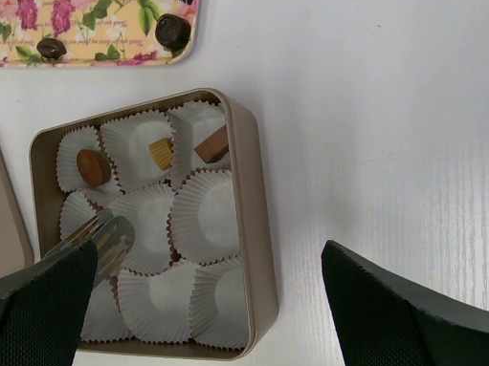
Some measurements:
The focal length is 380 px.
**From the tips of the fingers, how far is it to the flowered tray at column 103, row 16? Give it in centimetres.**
~29.1 cm

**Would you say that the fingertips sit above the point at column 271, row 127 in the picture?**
no

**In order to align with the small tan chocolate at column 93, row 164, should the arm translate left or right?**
left

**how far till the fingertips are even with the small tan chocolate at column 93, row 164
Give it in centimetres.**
~15.8 cm

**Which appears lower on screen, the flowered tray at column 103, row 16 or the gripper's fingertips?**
the gripper's fingertips

